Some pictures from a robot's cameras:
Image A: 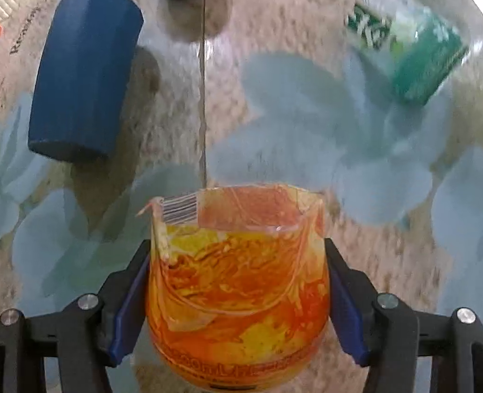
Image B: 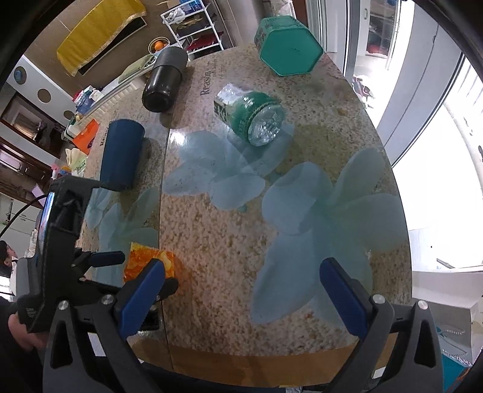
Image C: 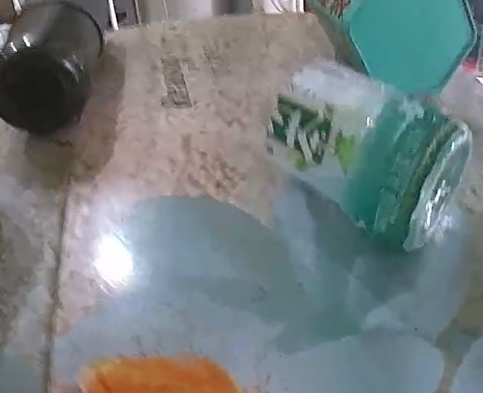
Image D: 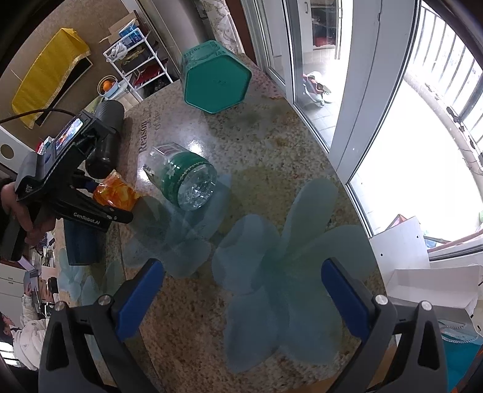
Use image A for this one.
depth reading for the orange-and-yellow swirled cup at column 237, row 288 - 0.076 m.
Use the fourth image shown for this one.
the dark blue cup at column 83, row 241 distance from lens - 0.225 m.
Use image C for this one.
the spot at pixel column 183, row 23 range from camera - 0.434 m.
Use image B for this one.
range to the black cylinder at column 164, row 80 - 0.265 m.
